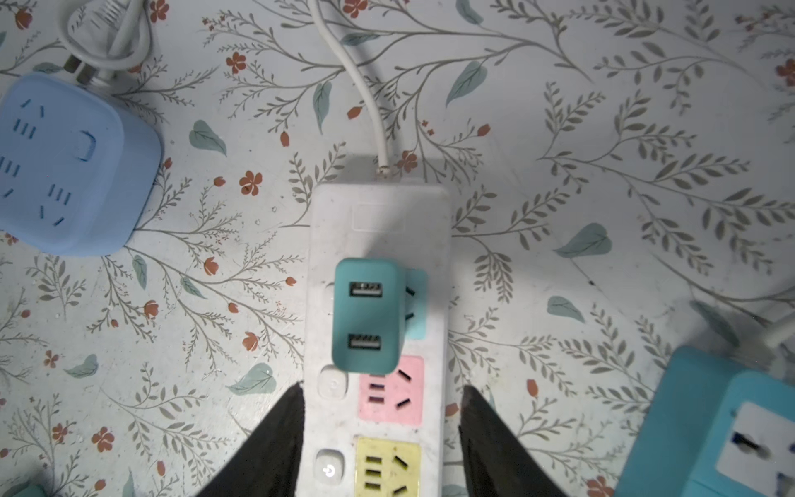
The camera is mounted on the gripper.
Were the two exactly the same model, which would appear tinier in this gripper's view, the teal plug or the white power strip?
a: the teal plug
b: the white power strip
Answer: b
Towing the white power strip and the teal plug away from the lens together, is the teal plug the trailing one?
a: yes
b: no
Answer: a
